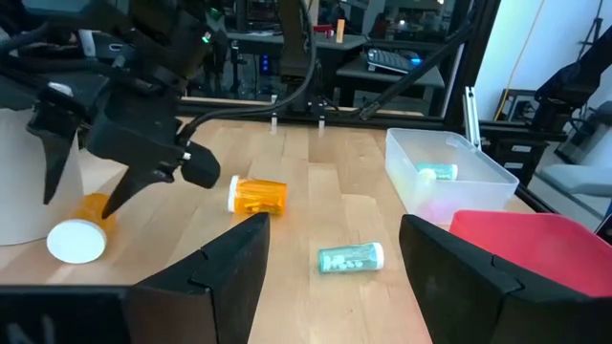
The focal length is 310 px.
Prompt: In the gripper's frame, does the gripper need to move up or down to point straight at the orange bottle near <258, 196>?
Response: down

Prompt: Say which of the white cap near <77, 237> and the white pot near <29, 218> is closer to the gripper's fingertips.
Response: white cap

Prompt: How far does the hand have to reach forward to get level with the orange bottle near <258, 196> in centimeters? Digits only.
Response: 25.1

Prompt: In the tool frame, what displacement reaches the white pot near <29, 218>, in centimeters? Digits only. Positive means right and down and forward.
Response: -28.9, 8.9, 17.4

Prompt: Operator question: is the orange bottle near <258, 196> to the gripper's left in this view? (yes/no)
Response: yes

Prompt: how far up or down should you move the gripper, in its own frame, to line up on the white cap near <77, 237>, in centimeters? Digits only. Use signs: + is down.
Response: 9.5

